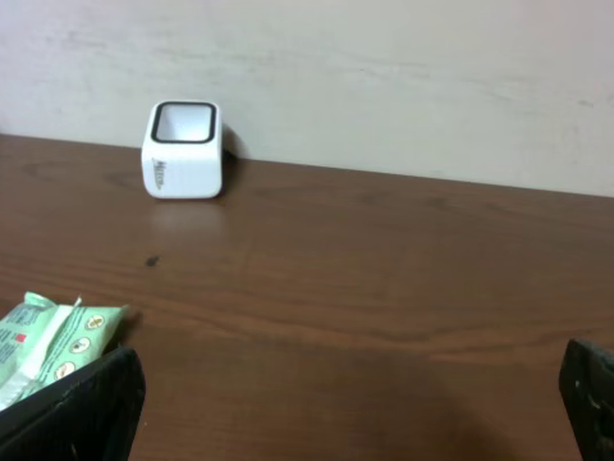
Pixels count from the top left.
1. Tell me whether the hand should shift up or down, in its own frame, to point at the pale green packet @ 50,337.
The gripper should go down.
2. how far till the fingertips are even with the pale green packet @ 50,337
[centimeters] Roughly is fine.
About 14 centimeters along the axis.
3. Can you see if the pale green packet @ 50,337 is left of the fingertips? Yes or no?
yes
